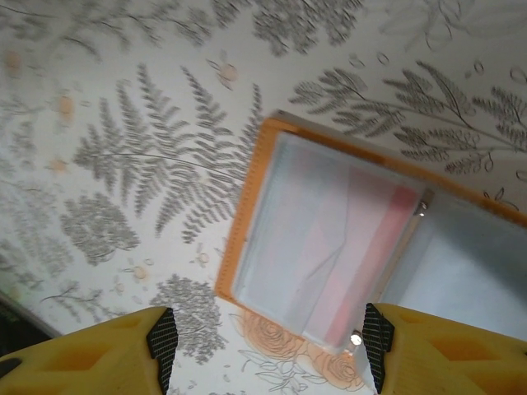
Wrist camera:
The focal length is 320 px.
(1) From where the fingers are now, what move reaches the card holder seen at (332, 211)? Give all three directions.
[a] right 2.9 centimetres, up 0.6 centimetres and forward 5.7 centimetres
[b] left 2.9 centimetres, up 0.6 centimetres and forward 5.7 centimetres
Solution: a
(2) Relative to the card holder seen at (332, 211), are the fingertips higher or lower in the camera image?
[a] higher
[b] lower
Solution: b
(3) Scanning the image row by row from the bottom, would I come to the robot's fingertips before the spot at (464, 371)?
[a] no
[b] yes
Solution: a
